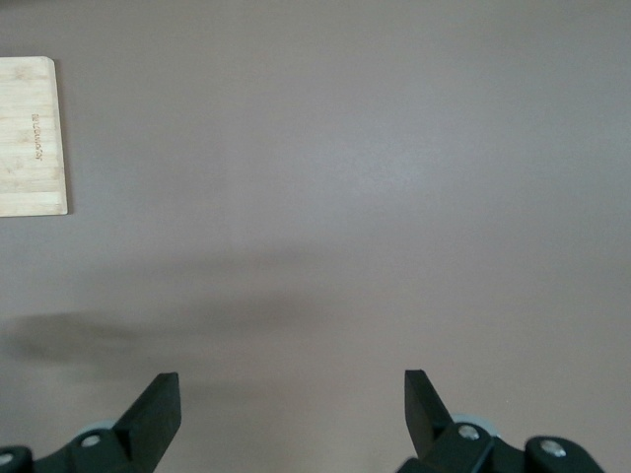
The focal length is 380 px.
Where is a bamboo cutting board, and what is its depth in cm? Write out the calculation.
Pixel: (32, 155)
Endpoints: (33, 57), (33, 215)
Span in pixels = 215 - 57 = 158 px
Physical span: about 24.1 cm
Depth = focal length * physical span / span in pixels = 380 * 24.1 / 158 = 58.0 cm
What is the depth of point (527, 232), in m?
0.60
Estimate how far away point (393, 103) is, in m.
0.59
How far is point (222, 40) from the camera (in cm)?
58.3
